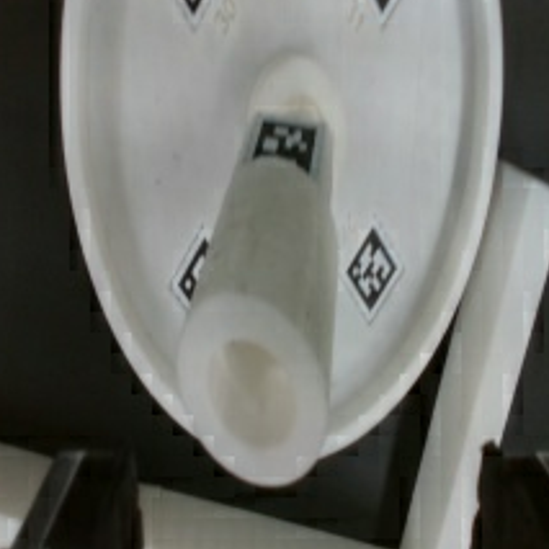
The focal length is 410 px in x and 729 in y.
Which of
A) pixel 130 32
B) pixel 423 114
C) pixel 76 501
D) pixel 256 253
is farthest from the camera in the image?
pixel 423 114

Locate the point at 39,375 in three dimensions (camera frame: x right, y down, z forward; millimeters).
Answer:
(-123, 30, 217)

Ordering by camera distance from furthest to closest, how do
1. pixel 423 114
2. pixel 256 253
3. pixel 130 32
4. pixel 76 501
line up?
pixel 423 114, pixel 130 32, pixel 256 253, pixel 76 501

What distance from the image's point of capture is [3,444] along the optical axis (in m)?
0.222

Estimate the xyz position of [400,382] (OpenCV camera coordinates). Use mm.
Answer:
(71, 34, 229)

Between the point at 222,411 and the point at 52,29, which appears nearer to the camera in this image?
the point at 222,411

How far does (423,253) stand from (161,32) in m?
0.151

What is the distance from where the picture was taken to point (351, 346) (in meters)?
0.231

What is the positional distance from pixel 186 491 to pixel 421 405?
14.2cm

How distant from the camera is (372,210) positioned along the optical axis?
8.53 inches

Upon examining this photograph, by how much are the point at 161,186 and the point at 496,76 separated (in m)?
0.169

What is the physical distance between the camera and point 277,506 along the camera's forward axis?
0.812ft

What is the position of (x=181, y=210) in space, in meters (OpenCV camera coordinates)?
(-0.047, -0.018, 0.205)

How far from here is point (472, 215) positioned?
0.699 ft

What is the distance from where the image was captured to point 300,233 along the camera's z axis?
120mm

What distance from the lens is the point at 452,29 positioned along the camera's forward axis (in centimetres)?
20.2

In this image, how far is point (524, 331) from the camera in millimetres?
211

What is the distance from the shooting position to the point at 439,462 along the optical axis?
236mm

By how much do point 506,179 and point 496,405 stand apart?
0.068 m

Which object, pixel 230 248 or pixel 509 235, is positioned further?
pixel 509 235

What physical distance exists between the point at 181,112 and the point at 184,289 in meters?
0.052

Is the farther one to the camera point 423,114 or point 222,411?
point 423,114

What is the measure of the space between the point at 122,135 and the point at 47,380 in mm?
87
